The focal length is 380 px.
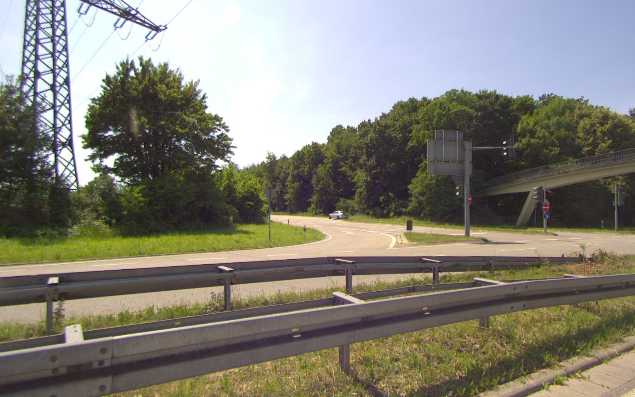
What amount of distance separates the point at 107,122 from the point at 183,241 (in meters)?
11.4

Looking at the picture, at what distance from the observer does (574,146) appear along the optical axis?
176 ft

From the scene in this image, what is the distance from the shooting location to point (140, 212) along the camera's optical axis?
20.8 metres

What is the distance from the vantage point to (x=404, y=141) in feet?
222

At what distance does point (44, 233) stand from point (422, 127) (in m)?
48.0

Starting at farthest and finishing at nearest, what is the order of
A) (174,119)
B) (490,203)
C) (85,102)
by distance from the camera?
(490,203) > (85,102) > (174,119)

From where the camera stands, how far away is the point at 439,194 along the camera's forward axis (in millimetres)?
54500

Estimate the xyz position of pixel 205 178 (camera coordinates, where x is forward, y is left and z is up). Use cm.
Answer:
(2845, 850, 144)

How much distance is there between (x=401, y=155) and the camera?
67.8 metres

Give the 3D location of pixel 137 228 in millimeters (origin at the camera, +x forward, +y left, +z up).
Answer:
(20205, 9773, -1539)

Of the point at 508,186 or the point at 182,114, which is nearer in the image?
the point at 182,114

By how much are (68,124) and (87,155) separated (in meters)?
2.37

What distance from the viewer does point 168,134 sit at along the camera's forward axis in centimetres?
2859

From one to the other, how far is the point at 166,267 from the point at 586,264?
1045cm

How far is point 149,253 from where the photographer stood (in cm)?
1426

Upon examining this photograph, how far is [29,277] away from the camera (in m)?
8.66

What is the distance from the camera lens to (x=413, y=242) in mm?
19004

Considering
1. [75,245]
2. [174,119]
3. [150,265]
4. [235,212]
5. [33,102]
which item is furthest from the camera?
[235,212]

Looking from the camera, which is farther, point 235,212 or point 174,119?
point 235,212

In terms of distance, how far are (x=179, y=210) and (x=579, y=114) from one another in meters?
58.1

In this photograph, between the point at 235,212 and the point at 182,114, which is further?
the point at 235,212

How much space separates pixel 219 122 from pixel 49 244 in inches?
652

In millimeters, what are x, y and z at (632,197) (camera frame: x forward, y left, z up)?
(58203, -46718, 118)
